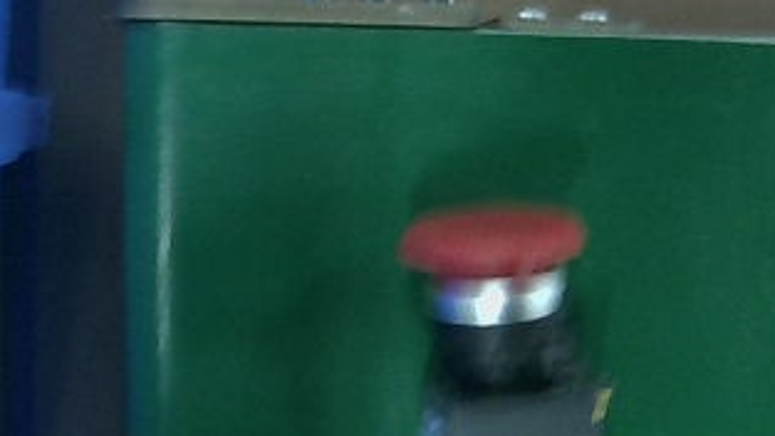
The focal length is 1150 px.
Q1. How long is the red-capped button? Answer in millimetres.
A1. 41 millimeters

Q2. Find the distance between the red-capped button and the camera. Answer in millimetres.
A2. 253 millimeters

